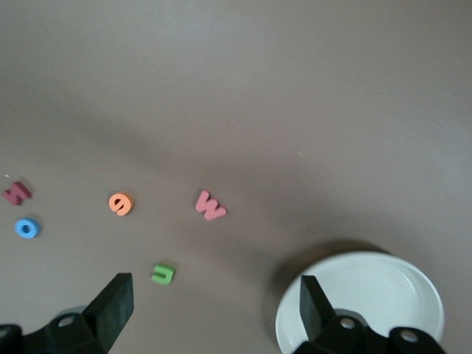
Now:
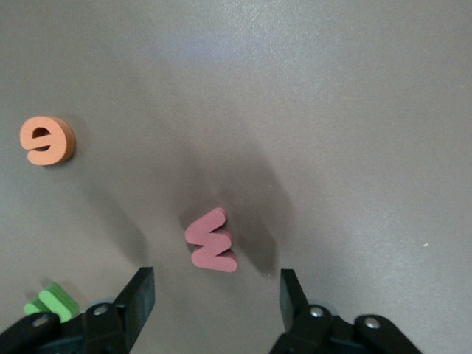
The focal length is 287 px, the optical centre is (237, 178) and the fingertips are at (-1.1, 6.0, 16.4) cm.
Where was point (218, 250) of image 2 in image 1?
[213, 208]
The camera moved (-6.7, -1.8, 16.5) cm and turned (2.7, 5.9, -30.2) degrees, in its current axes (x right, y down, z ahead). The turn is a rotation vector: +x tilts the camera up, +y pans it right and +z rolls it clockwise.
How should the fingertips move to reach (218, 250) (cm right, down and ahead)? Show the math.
In image 1: (213, 208)
Lens distortion: small
Corrected for the turn = (213, 208) rotated by (-2.7, -5.9, 30.2) degrees = (168, 197)
Disparity in y = 197 − 250 = -53 px
Pixels from centre = 197 − 178 = 19 px
Depth = (focal length × move down − pixels from centre × move ahead) ÷ disparity = (287 × (-1.8) − 19 × 16.5) ÷ (-53) = (-516.6 − 313.5) ÷ (-53) = -830.1 ÷ (-53) = 15.7 cm
Right of the camera = (x − centre x) × depth ÷ focal length = (218 − 237) × 15.7 ÷ 287 = -1.0 cm
Down from the camera = (y − centre y) × depth ÷ focal length = (250 − 178) × 15.7 ÷ 287 = 3.9 cm
From the fingertips = (right, down, depth) − fingertips = (-1.0, 3.9, 15.7) − (-1.1, 6.0, 16.4) = (0.1, -2.1, -0.7) cm
Would the fingertips close on that exact spot? no
